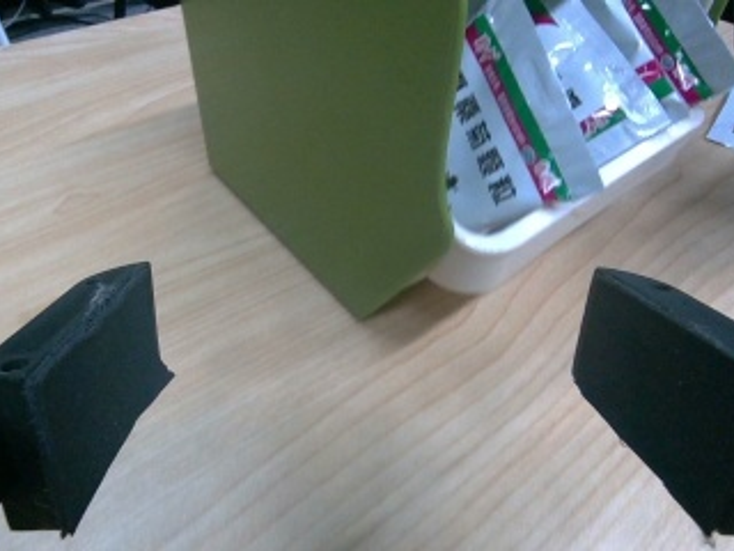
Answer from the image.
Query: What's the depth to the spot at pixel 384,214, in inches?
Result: 5.7
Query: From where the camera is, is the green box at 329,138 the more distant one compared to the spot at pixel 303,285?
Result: no
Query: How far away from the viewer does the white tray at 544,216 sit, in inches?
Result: 5.8
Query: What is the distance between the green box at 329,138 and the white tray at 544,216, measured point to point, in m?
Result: 0.067
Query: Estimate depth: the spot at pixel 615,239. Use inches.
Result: 9.3
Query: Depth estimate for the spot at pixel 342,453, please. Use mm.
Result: 158
